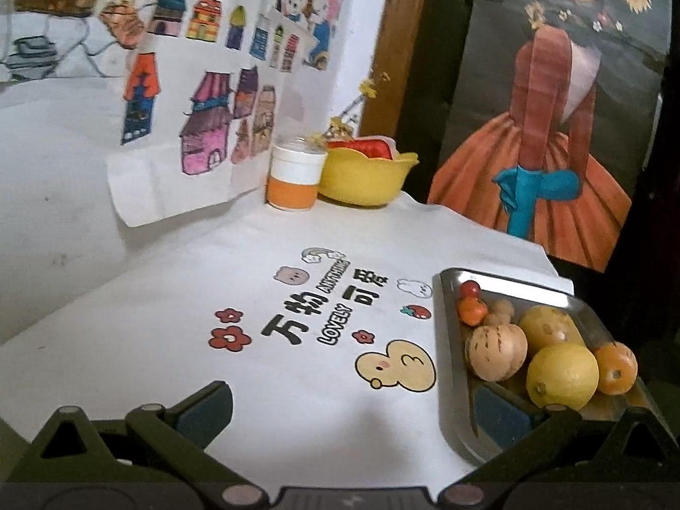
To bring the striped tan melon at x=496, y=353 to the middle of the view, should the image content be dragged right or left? Left
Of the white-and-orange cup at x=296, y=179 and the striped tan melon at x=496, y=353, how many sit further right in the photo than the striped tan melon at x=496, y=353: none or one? None
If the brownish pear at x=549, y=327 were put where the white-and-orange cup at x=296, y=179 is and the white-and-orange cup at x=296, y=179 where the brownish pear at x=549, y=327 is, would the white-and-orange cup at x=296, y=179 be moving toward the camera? Yes
